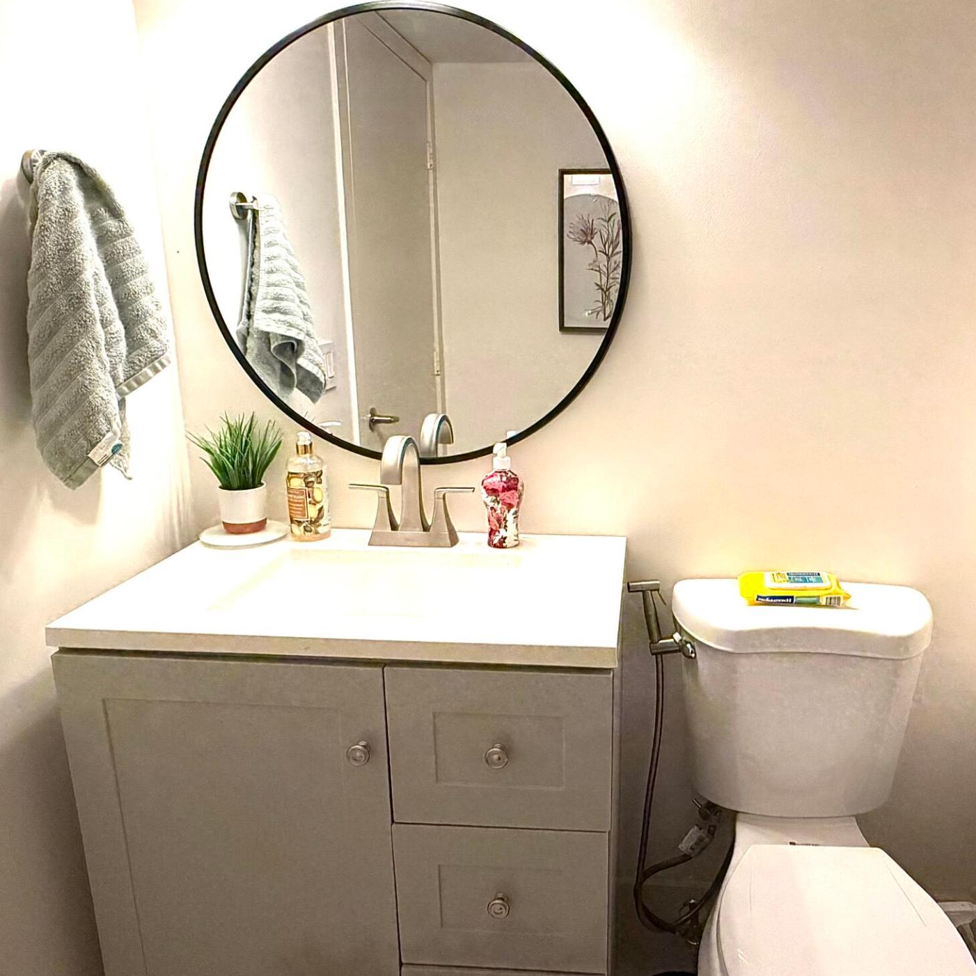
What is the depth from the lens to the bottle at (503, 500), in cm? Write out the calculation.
Opposite edges: (500, 440), (500, 548)
Physical size parallel to the image plane ≈ 19.3 cm
Size in pixels = 548 − 440 = 108 px
Focal length ≈ 810 px
Depth = focal length × physical size / size in pixels = 810 × 19.3 / 108 = 144.8 cm
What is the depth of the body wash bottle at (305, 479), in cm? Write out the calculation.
Opposite edges: (301, 431), (312, 541)
Physical size parallel to the image plane ≈ 20.2 cm
Size in pixels = √((312 − 301)² + (541 − 431)²) = 111 px
Depth = focal length × physical size / size in pixels = 810 × 20.2 / 111 = 147.4 cm
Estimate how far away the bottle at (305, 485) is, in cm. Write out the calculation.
Opposite edges: (301, 431), (311, 541)
Physical size parallel to the image plane ≈ 20.2 cm
Size in pixels = √((311 − 301)² + (541 − 431)²) = 110 px
Depth = focal length × physical size / size in pixels = 810 × 20.2 / 110 = 148.7 cm
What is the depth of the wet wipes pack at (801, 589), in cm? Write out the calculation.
Opposite edges: (739, 588), (846, 591)
Physical size parallel to the image plane ≈ 19.1 cm
Size in pixels = √((846 − 739)² + (591 − 588)²) = 107 px
Depth = focal length × physical size / size in pixels = 810 × 19.1 / 107 = 144.6 cm
